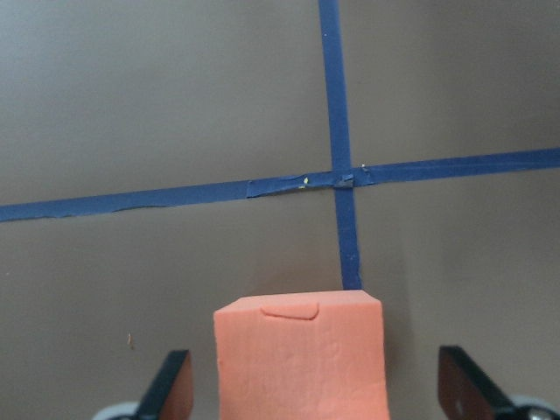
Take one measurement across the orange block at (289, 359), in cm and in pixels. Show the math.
Actual size ≈ 5.8 cm
Endpoints: (218, 363), (382, 354)
Size in pixels = √((382 - 218)² + (363 - 354)²) = 164 px
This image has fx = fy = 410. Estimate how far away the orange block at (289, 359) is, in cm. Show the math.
Depth = focal length · actual size / size in pixels = 410 · 5.8 / 164 = 14.5 cm
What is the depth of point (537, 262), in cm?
19.8
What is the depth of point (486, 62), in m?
0.21
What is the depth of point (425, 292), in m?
0.20
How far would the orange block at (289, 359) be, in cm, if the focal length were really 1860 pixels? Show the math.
Depth = focal length · actual size / size in pixels = 1860 · 5.8 / 164 = 65.8 cm
